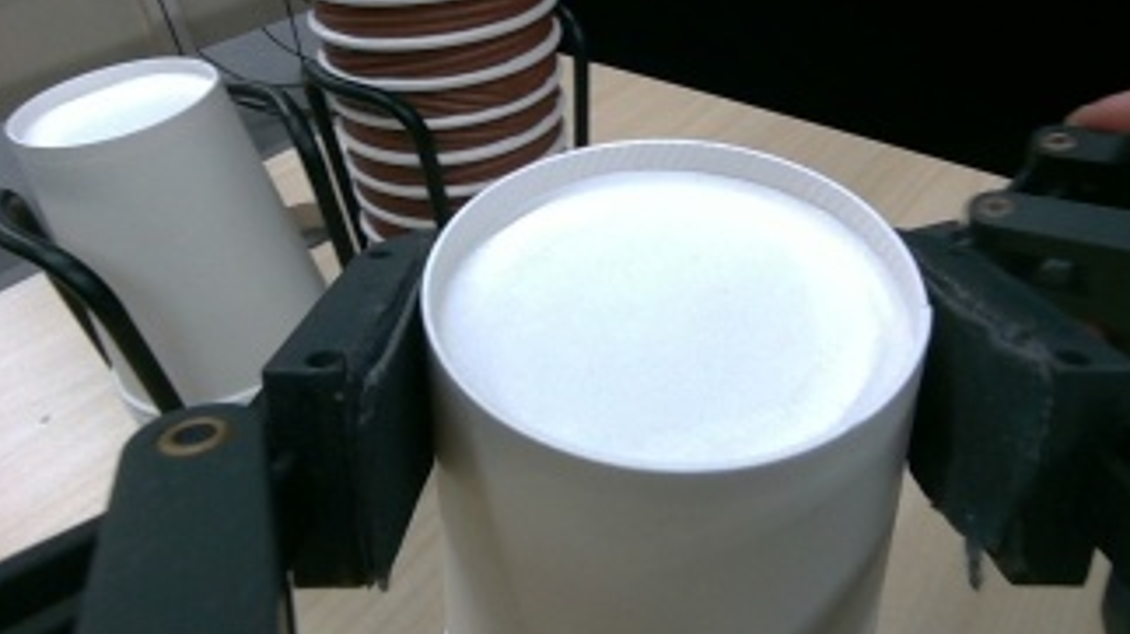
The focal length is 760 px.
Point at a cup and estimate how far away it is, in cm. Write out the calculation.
Position in the image: (676, 317)
Edges: (435, 394), (914, 394)
Size in pixels = 914 − 435 = 479 px
Actual size ≈ 4.9 cm
Depth = focal length × actual size ÷ size in pixels = 760 × 4.9 ÷ 479 = 7.8 cm
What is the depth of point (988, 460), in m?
0.08
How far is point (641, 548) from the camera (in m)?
0.07
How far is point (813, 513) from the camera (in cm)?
7.3
